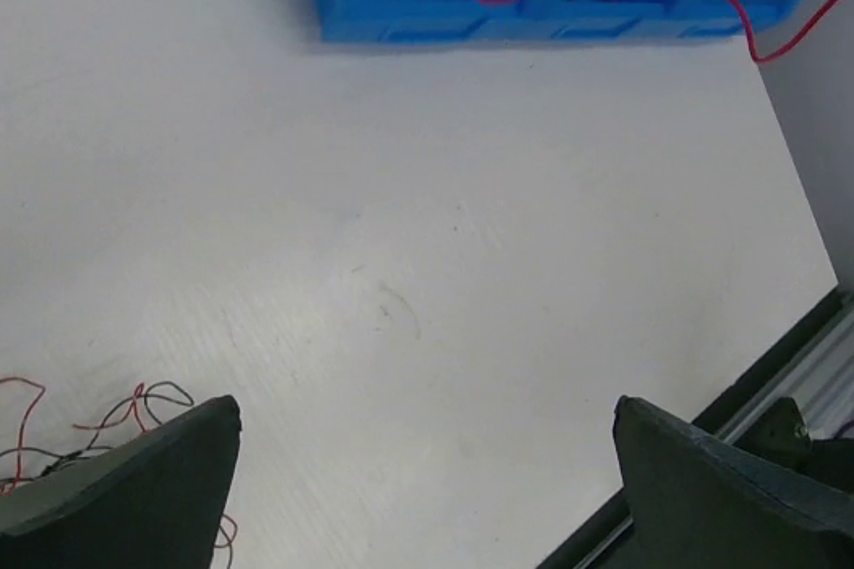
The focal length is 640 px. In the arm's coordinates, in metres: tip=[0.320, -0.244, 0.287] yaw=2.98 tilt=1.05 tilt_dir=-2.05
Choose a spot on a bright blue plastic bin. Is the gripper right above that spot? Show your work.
Bright blue plastic bin: at (433, 10)
Spot straight below the gripper: (215, 399)
Offset right in the image ≈ 0.117 m
Offset up in the image ≈ 0.252 m
Image right, in the arm's axes = (cos(yaw), sin(yaw)) = (cos(2.98), sin(2.98)) = (-0.987, 0.161)
Image up, in the arm's axes = (-sin(yaw), cos(yaw)) = (-0.161, -0.987)
Move = offset right * image right + offset up * image up = 0.117 * (-0.987, 0.161) + 0.252 * (-0.161, -0.987) = (-0.156, -0.230) m
New position = tip + move = (0.320, -0.244) + (-0.156, -0.230) = (0.164, -0.474) m
Distance to move = sqrt((-0.156)^2 + (-0.230)^2) = 0.278 m
Lined up (within 0.02 m)? 0.278 >= 0.02, so no
